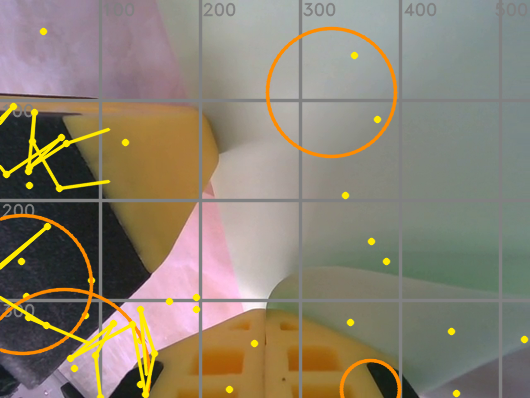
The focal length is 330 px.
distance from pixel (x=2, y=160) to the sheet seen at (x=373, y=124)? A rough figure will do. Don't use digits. six centimetres
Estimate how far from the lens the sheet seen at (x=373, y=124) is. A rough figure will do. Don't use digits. seven centimetres
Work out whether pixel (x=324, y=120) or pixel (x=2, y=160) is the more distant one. pixel (x=324, y=120)
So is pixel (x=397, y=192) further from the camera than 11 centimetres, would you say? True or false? false
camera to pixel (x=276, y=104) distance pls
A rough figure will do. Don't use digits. eight centimetres
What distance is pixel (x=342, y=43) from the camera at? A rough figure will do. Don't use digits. six centimetres
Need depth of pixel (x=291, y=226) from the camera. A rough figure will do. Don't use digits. nine centimetres
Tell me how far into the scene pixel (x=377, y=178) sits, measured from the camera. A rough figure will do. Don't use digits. seven centimetres
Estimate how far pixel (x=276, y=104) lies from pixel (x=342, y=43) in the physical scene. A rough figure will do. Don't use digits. two centimetres
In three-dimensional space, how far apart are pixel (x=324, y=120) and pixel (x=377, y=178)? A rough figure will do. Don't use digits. two centimetres
